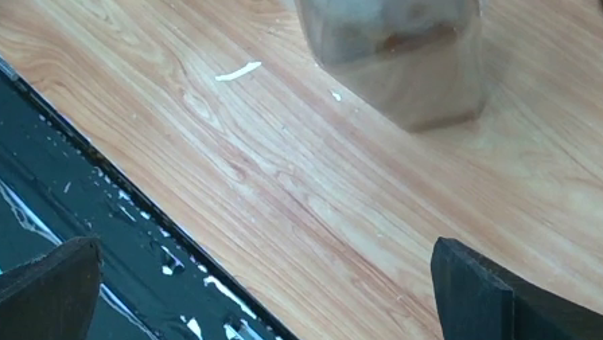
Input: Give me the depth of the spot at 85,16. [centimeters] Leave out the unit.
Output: 43.4
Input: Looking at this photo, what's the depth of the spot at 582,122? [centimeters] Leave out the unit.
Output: 32.5
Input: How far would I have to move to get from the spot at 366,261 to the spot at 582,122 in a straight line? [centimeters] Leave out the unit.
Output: 14.7
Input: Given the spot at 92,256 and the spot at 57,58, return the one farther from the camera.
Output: spot at 57,58
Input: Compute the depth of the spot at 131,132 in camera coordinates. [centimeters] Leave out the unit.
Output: 41.7
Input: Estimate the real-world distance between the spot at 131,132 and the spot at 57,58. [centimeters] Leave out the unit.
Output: 9.1
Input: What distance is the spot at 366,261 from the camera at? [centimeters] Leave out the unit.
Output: 36.0
